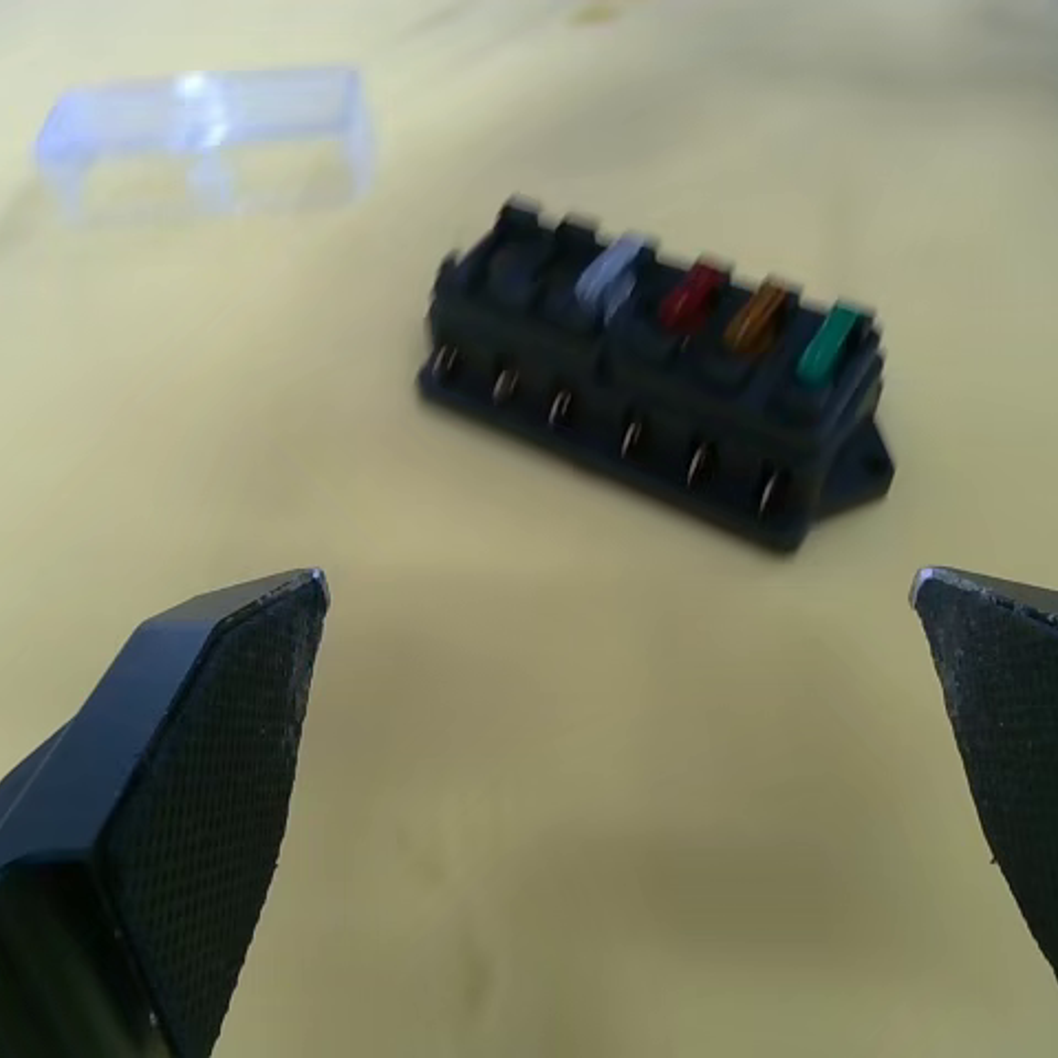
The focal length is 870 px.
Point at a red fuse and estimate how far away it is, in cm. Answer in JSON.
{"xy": [686, 307], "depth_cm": 18.0}
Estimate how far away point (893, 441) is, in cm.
19.4
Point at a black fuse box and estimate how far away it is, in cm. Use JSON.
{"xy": [649, 386], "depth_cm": 17.9}
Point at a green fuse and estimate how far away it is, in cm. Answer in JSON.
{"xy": [818, 362], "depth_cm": 16.7}
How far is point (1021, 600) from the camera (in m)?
0.083
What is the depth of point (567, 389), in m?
0.192
